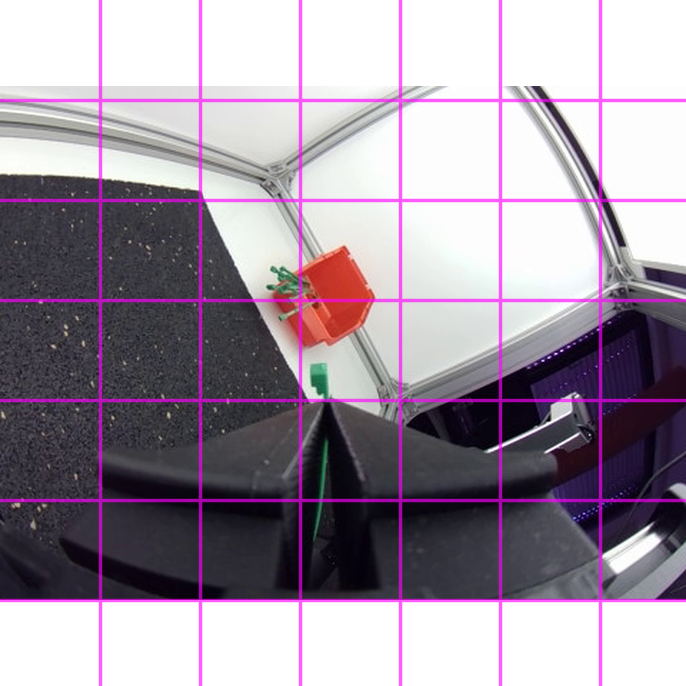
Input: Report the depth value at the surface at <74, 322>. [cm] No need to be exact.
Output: Depth: 22cm.
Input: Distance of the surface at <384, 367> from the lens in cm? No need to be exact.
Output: Somewhere near 89cm.
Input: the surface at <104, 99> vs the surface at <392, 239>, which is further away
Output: That would be the surface at <392, 239>.
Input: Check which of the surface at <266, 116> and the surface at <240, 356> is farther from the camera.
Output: That would be the surface at <266, 116>.
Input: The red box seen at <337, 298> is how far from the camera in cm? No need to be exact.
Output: 75cm.
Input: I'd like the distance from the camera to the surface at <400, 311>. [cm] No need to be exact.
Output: It's roughly 85cm from the lens.
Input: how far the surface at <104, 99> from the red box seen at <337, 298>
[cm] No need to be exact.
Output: Straight line: 63cm.
